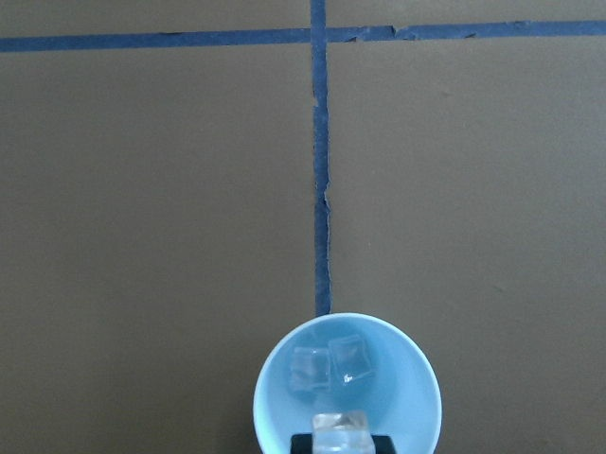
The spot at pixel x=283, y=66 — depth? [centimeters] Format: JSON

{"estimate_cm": 27.9}

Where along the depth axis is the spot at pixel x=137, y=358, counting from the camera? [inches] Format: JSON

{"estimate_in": 10.4}

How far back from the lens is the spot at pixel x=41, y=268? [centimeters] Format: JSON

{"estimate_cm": 27.0}

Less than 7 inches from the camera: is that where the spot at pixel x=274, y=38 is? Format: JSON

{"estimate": false}

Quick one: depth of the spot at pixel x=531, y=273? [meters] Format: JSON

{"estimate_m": 0.265}

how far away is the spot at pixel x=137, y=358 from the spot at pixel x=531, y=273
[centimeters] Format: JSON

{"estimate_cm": 24.4}

